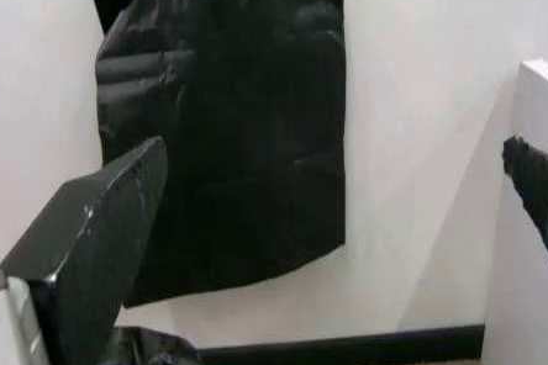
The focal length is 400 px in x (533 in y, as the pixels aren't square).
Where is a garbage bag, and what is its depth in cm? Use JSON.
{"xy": [220, 61], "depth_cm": 43.7}
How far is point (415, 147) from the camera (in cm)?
46.9
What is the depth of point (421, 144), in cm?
46.8
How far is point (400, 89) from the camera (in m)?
0.45
